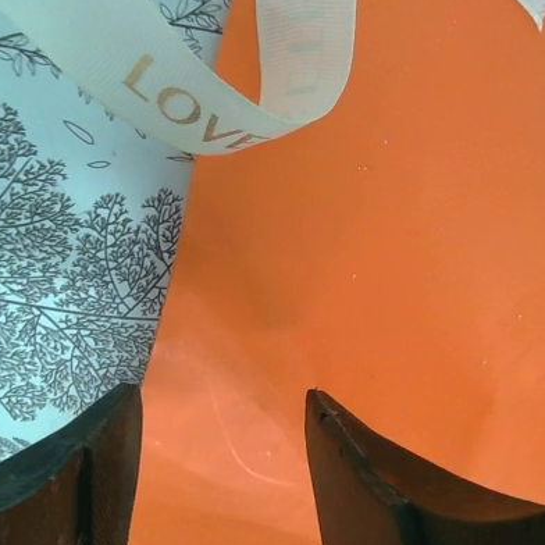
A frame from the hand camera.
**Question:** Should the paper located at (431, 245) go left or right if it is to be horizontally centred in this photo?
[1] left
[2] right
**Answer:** [1]

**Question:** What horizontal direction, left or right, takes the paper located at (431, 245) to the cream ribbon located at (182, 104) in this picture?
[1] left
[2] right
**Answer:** [1]

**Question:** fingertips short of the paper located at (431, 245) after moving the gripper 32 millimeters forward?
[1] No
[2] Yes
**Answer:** [2]

